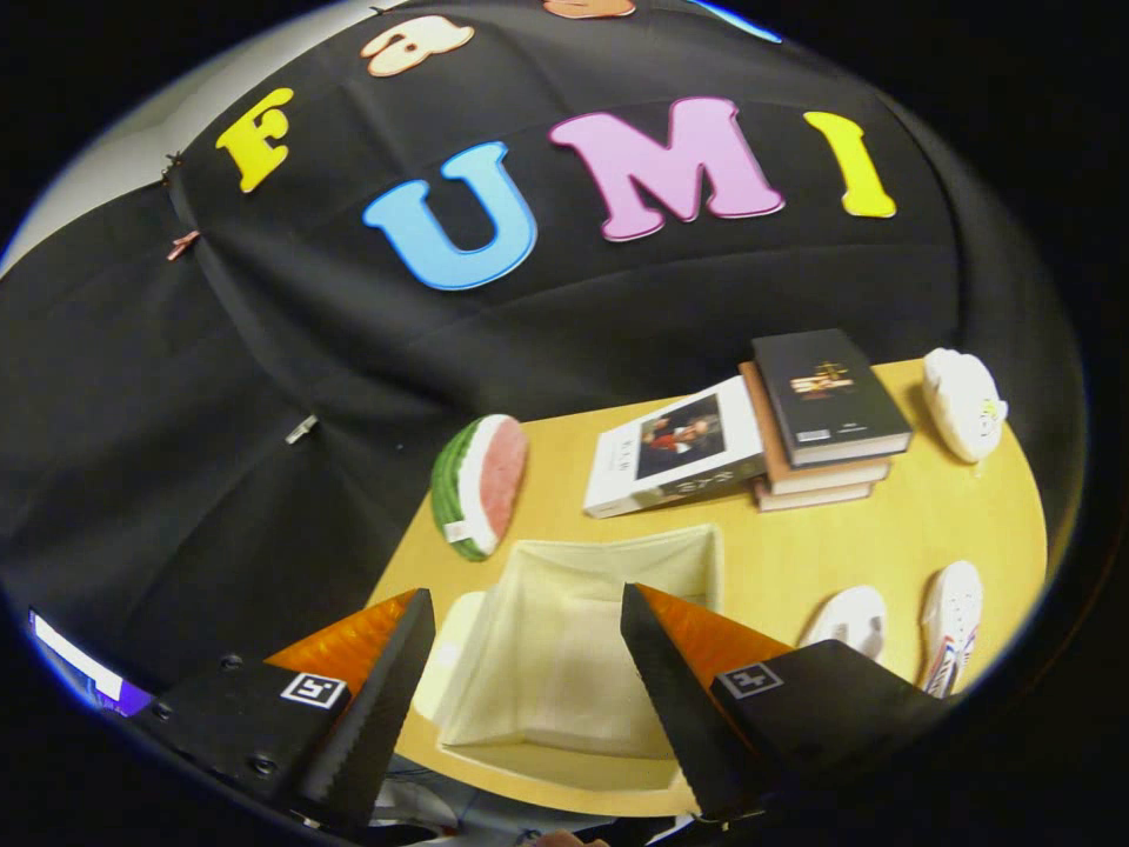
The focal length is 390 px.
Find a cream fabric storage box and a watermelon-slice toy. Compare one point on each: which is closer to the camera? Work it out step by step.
Cream fabric storage box: pixel (576, 641), depth: about 40.2 cm
Watermelon-slice toy: pixel (479, 485), depth: about 60.9 cm
Depths: 40.2 < 60.9
Closer to the camera: cream fabric storage box
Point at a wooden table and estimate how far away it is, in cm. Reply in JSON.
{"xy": [823, 554], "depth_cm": 34.9}
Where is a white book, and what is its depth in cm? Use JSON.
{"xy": [676, 459], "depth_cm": 48.7}
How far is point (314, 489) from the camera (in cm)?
100.8
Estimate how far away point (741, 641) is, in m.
0.09
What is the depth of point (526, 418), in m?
0.96
